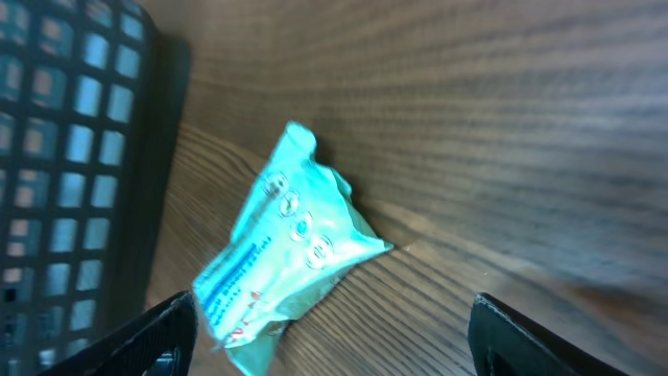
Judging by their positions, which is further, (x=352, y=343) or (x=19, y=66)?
(x=19, y=66)

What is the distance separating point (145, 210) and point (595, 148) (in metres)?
0.33

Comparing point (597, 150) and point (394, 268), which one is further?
point (394, 268)

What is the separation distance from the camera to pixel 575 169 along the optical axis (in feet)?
0.36

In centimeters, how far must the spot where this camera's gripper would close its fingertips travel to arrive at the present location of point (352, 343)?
8.0

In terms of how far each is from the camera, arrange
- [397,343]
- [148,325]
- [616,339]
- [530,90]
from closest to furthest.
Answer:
[148,325], [616,339], [530,90], [397,343]

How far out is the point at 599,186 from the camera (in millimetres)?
106

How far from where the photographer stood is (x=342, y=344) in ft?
0.55

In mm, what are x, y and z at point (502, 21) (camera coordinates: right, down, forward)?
(67, -64, 131)

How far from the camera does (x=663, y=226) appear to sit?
0.10 meters

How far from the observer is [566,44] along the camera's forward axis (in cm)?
11.6

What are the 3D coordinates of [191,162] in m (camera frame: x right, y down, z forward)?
(-0.120, -0.021, 0.290)

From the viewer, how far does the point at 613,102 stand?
4.18 inches

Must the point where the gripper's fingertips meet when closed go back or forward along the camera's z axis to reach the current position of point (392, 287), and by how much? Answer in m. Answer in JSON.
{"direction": "forward", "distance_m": 0.057}

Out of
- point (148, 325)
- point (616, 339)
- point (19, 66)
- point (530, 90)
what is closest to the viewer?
point (148, 325)

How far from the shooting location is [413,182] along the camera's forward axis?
0.491ft

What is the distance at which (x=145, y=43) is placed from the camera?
27.6 centimetres

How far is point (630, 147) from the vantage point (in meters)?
0.10

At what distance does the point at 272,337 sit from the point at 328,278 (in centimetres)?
6.5

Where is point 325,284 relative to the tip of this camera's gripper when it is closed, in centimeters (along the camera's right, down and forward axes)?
(-0.2, 0.7, 5.1)

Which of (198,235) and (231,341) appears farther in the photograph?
(198,235)

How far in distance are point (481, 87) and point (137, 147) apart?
0.900 feet

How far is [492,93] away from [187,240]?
0.820 ft

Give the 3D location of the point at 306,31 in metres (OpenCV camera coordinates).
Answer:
(-0.015, -0.095, 0.207)

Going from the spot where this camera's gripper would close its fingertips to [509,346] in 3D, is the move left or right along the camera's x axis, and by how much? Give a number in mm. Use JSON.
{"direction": "right", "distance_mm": 39}

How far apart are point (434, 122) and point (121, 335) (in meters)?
0.13

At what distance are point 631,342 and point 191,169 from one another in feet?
0.94
